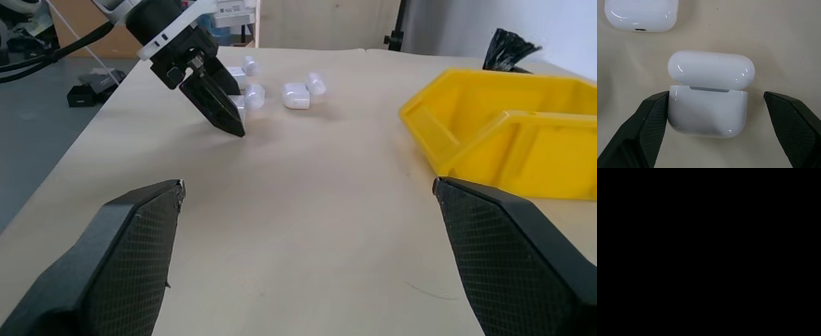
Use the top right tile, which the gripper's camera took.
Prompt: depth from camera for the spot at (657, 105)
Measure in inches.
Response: 2.8

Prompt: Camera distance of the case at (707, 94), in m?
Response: 0.078

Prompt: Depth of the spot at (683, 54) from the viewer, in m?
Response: 0.080

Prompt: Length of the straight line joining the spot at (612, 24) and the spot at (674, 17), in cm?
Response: 4.5

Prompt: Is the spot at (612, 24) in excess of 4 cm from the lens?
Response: yes

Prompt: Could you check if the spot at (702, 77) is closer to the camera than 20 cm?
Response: yes

